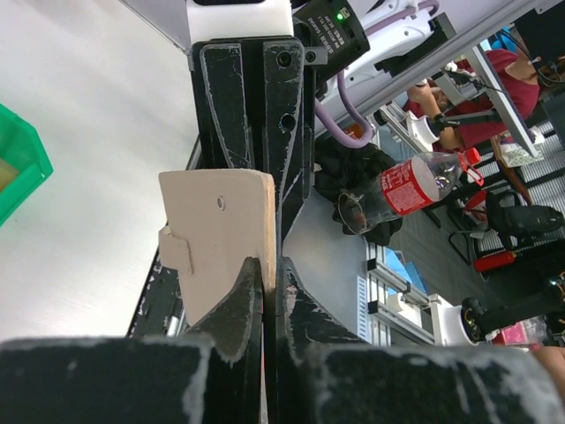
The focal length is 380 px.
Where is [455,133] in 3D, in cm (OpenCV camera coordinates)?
(67.1, -30.4, 149.5)

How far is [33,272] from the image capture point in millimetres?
427

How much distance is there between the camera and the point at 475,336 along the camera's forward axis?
97.9cm

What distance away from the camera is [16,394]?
1.19 inches

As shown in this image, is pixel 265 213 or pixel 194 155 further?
pixel 194 155

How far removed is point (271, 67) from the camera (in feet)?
0.653

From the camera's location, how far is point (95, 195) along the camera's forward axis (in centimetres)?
51.8

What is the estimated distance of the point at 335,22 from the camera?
0.286 metres

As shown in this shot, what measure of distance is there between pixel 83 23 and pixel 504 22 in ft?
2.479

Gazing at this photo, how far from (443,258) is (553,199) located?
1478mm

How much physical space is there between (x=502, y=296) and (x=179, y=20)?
4307mm

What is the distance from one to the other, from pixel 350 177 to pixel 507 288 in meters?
3.859

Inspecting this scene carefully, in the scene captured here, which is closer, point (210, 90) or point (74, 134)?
point (210, 90)

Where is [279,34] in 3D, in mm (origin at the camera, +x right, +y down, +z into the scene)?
(-2, -97, 209)

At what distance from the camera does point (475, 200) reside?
4.060 metres

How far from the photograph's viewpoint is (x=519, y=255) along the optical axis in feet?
12.661

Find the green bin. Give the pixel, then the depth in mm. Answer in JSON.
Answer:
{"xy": [5, 146], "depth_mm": 428}

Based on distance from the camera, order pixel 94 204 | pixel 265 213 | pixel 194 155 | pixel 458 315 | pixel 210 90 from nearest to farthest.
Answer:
pixel 265 213 < pixel 210 90 < pixel 94 204 < pixel 194 155 < pixel 458 315
